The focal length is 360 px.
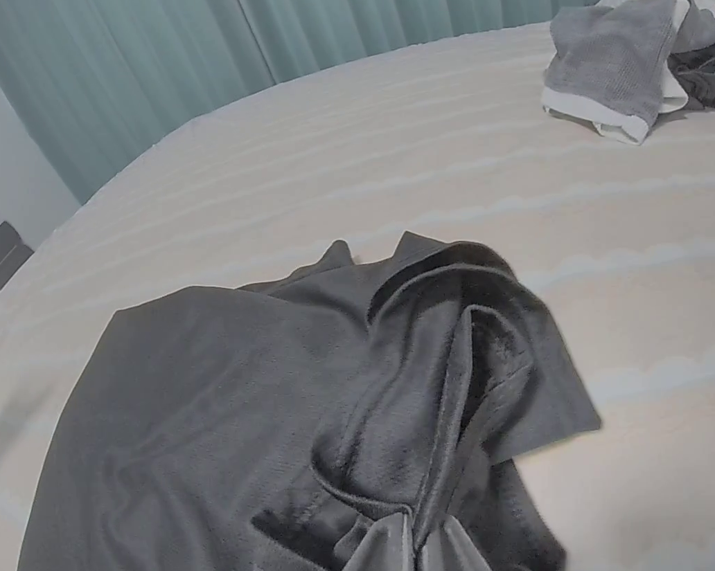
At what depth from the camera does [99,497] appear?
135 millimetres

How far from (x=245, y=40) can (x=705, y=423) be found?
6.058ft

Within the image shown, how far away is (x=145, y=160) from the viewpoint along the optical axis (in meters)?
1.086

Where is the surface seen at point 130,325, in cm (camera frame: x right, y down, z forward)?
(-16.3, 2.5, 23.7)

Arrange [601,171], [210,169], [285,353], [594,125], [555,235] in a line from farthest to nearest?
[210,169], [594,125], [601,171], [555,235], [285,353]

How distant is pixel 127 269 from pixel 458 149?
39.6 centimetres

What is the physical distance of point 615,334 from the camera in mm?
141

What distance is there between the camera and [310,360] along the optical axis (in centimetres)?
16.3

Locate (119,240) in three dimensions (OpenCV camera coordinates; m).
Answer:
(-0.368, -0.077, 0.511)

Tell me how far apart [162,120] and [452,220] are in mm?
2001

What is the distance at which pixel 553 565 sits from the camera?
3.12 inches

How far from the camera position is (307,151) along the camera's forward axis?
1.537ft

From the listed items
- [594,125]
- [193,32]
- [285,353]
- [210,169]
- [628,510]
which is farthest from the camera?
[193,32]

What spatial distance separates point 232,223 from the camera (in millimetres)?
376

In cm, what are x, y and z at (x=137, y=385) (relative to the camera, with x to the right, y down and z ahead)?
(-13.1, 5.5, 19.2)

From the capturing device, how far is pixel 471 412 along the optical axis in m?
0.106

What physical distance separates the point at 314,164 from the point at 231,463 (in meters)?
0.359

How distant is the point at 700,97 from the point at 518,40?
0.600 metres

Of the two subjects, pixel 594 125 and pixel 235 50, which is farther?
pixel 235 50

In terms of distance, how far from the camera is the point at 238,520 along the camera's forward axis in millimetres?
111

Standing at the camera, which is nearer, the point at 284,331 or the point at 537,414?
the point at 537,414

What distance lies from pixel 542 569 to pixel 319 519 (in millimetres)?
74

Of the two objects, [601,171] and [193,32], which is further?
[193,32]
